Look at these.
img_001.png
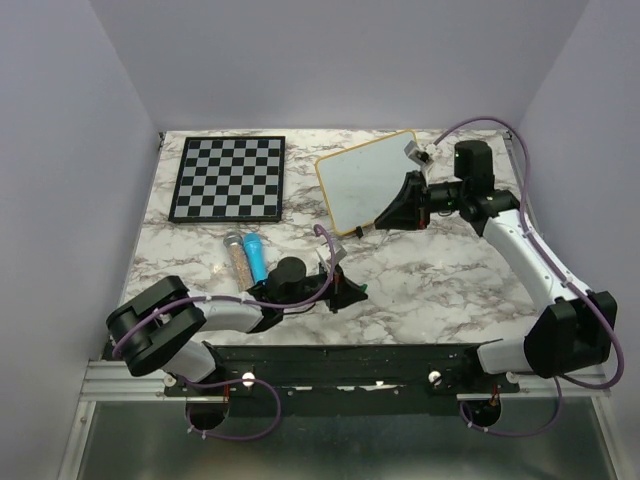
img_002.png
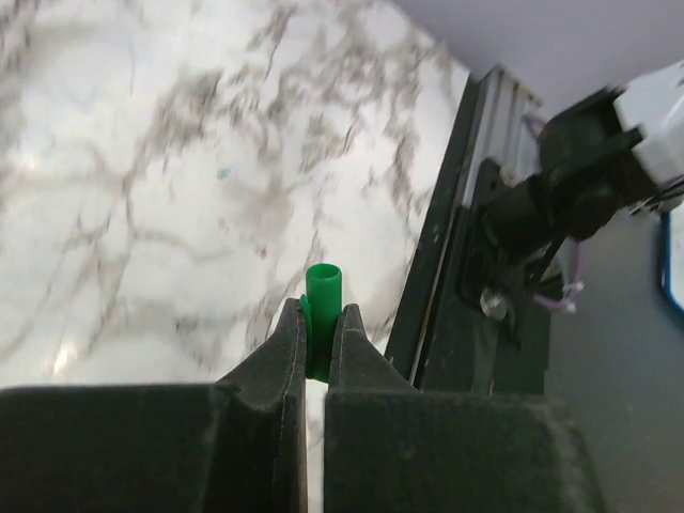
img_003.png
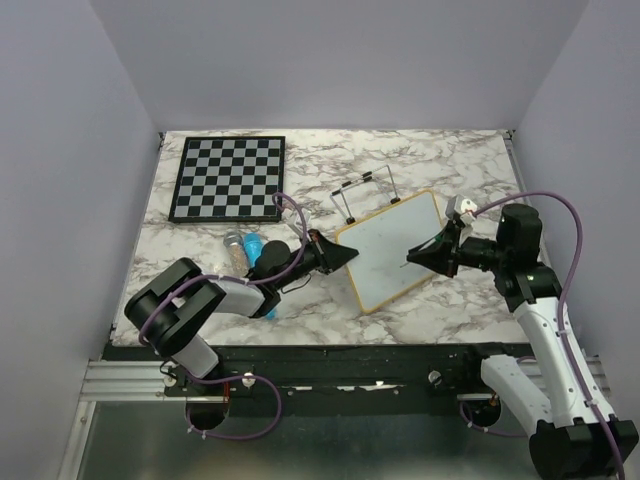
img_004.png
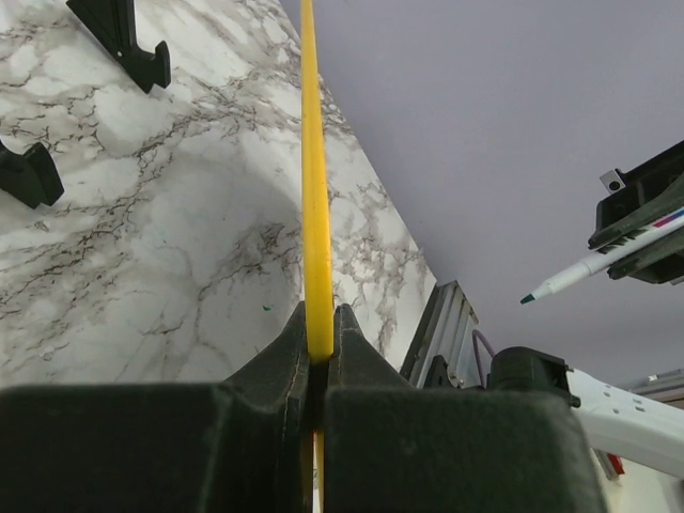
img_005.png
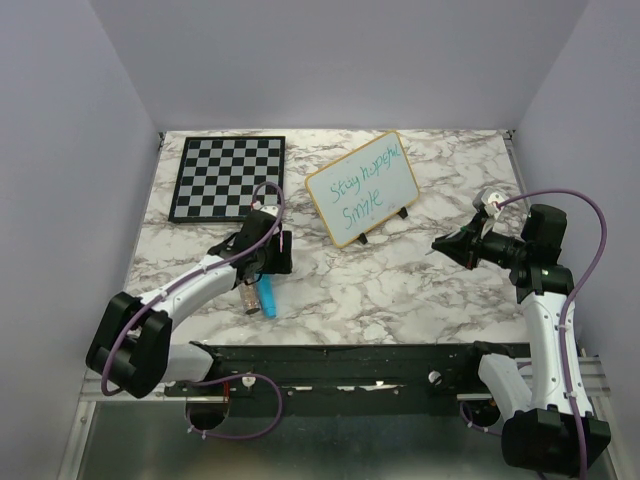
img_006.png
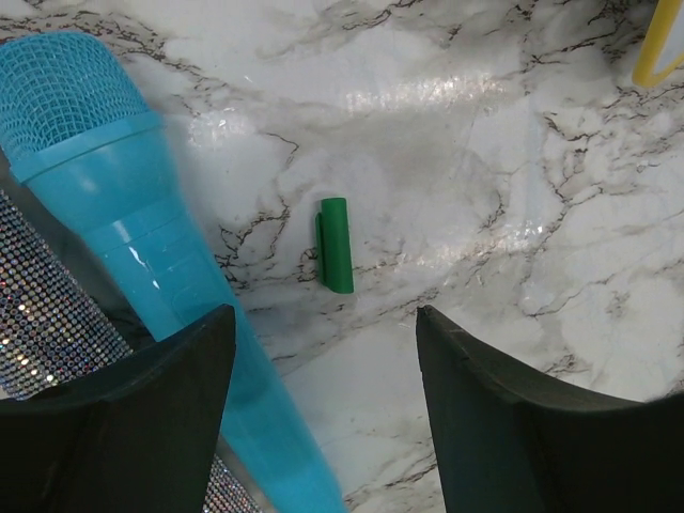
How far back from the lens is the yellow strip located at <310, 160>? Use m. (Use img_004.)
approx. 0.104 m
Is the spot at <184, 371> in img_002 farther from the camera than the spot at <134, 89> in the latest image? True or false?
true
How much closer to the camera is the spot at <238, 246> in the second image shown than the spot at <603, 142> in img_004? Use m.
0.308 m
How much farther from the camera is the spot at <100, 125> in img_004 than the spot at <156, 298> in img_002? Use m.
0.048 m
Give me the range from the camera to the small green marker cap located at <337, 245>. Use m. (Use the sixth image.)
approx. 0.181 m
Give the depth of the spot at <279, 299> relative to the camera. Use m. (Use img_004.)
approx. 0.353 m
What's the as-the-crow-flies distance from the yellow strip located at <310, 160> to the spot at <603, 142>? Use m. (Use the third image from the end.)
approx. 0.614 m
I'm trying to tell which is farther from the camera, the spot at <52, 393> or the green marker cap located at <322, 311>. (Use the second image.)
the green marker cap located at <322, 311>
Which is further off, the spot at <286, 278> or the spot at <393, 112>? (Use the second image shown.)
the spot at <393, 112>
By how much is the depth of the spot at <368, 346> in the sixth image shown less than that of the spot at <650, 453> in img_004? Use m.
0.185 m
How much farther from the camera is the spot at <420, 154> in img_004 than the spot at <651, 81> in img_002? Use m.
0.382 m
